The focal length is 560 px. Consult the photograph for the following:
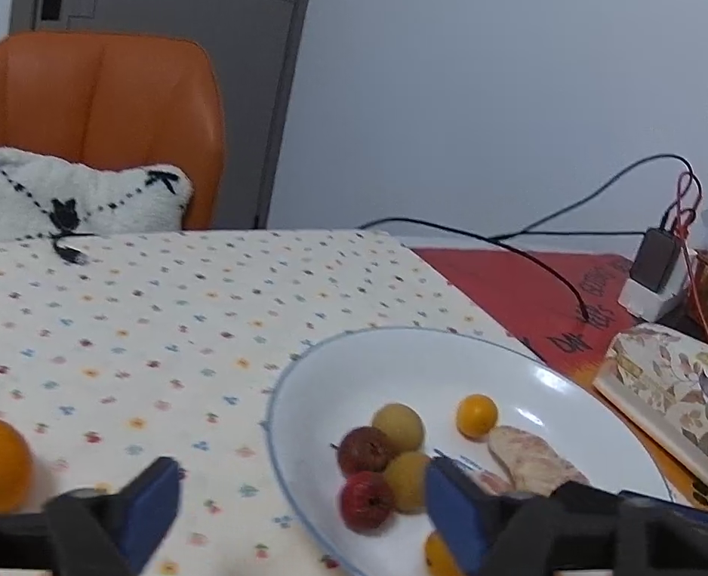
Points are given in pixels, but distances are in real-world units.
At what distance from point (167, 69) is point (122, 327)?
612 mm

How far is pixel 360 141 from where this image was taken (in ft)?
4.846

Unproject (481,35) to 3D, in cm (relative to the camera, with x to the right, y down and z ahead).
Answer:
(27.9, -53.9, 109.4)

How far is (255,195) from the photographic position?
1906 millimetres

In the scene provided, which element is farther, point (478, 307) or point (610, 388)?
point (478, 307)

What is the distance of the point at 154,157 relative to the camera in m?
0.809

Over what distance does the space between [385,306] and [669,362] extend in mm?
227

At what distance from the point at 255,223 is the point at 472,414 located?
5.664 ft

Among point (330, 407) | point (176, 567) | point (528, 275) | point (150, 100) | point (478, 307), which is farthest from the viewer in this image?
point (150, 100)

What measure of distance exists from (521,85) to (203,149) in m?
0.634

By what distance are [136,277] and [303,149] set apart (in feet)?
4.559

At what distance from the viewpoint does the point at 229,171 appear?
5.929 ft

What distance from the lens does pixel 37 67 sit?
2.474ft

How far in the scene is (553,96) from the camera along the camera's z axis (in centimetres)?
96.4

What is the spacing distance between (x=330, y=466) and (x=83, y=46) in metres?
0.849

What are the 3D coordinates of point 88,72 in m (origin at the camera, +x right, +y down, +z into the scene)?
(-0.421, -0.360, 0.795)

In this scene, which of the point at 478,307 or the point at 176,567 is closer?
the point at 176,567

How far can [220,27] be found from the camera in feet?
5.113

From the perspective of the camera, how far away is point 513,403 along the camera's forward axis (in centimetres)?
32.5

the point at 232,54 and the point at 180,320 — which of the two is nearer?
the point at 180,320

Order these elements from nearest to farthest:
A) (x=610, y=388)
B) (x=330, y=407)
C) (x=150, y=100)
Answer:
(x=330, y=407) → (x=610, y=388) → (x=150, y=100)

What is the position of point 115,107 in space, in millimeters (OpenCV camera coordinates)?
(-373, -295, 807)

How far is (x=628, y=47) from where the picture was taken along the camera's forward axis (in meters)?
0.818
